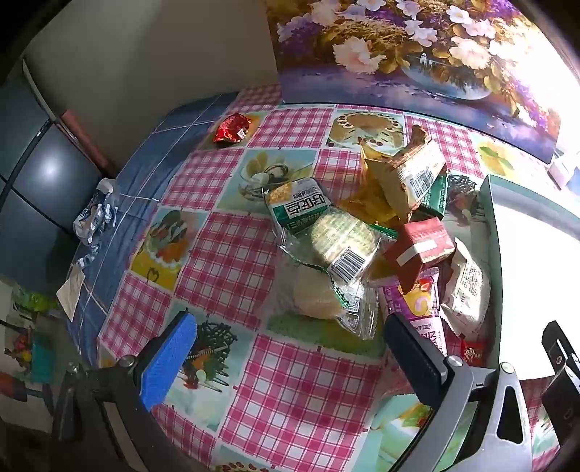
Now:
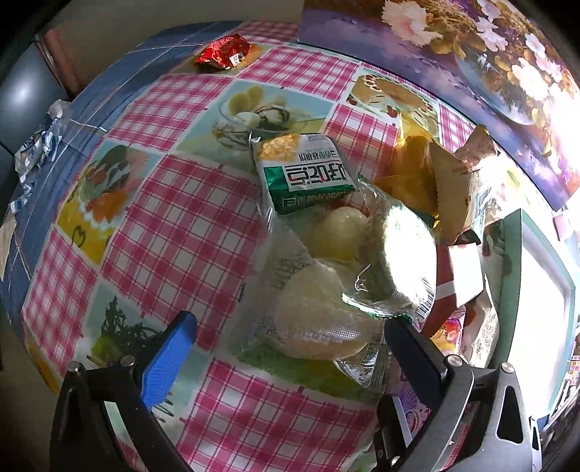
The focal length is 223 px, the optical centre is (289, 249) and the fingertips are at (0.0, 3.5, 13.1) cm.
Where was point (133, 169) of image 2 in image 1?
[189, 224]
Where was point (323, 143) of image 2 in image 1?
[308, 183]
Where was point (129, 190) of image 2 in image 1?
[189, 238]
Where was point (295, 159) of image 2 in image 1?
[291, 199]
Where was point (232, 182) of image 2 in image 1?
[258, 222]
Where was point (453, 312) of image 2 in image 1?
[424, 270]
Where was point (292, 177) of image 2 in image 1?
[290, 210]
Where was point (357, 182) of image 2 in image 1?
[335, 202]
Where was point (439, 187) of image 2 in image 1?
[383, 187]
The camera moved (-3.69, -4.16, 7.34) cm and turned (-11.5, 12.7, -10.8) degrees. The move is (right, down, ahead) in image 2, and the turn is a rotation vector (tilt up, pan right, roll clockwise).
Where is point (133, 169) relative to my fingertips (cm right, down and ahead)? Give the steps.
Match in image 1: (189, 224)
Lens distortion: too large to triangulate
Depth ≈ 16.4 cm
Right of the camera ≈ -14.8 cm
Down from the camera ≈ -7.6 cm
From the fingertips = (right, down, depth) - fingertips = (-14.8, -7.6, 16.4) - (0.0, 3.5, 13.1) = (-14.8, -11.1, 3.3) cm
Between the fingers? no
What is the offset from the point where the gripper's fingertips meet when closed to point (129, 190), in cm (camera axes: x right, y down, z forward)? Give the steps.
Match in image 1: (189, 238)
Lens distortion: too large to triangulate
Depth ≈ 15.8 cm
Right of the camera ≈ -14.4 cm
Down from the camera ≈ -5.3 cm
From the fingertips = (right, down, depth) - fingertips = (-14.4, -5.3, 15.8) - (0.0, 3.5, 13.1) = (-14.4, -8.8, 2.7) cm
Between the fingers? no
